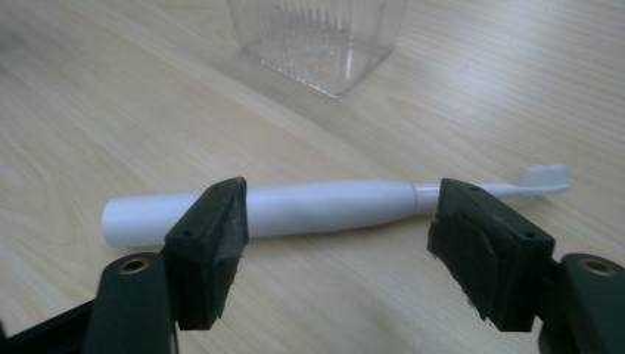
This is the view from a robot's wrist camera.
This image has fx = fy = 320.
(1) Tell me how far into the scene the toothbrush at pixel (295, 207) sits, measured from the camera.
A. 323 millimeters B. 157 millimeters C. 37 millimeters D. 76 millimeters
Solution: B.
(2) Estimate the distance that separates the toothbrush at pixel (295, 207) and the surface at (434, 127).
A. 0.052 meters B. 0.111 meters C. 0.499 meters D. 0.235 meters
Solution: B.
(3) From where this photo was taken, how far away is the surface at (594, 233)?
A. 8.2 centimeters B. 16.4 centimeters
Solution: B.
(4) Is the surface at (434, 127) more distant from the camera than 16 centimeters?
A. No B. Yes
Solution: B.
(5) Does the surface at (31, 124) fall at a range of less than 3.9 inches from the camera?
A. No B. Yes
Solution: A.
